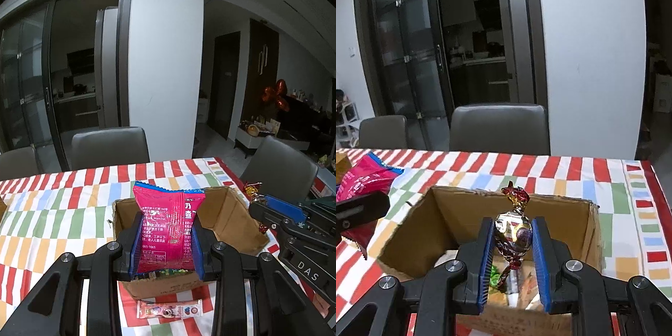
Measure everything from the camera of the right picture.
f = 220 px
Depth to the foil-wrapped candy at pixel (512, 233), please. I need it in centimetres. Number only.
11.3

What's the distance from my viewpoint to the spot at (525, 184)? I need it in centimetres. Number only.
54.9

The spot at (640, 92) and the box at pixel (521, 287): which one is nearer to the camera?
box at pixel (521, 287)

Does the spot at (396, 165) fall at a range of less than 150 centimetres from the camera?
yes

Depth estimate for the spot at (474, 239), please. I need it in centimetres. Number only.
36.1

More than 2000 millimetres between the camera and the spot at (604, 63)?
no

